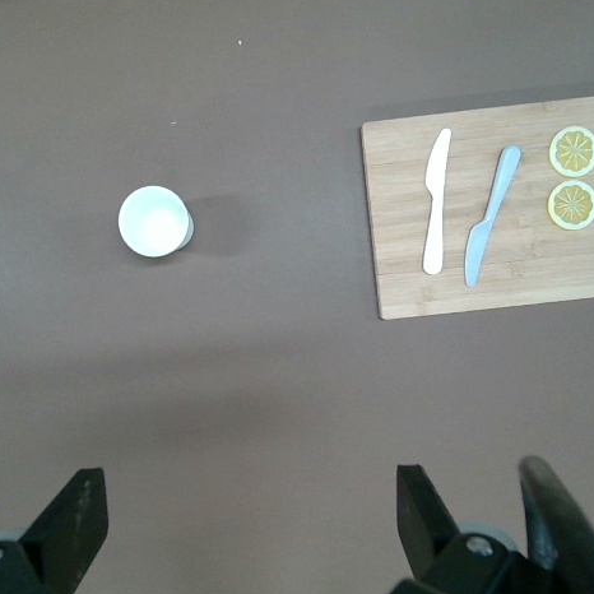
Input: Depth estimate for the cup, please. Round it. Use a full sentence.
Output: The cup lies at roughly 22 in from the camera.
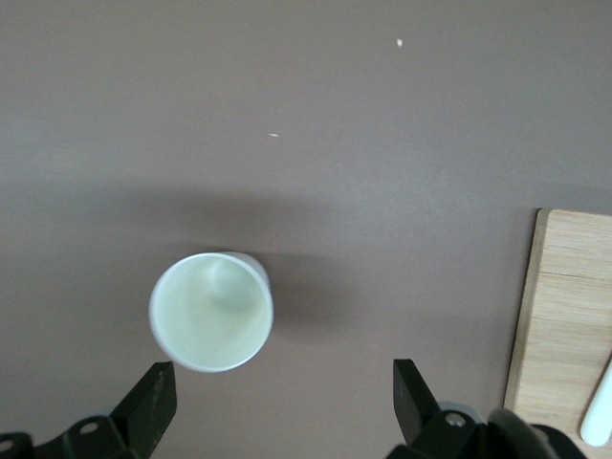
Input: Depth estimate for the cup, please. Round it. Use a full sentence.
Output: The cup lies at roughly 12 in from the camera.
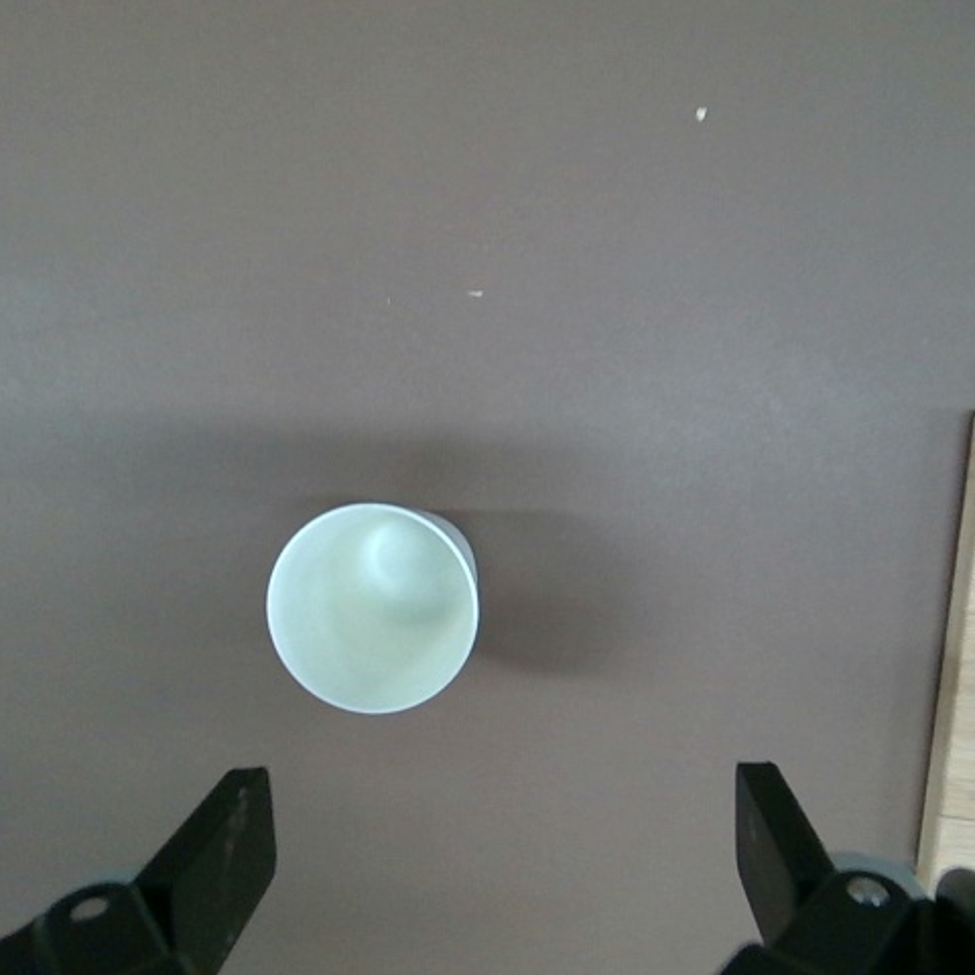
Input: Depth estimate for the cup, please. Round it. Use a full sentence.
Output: The cup lies at roughly 14 in from the camera.
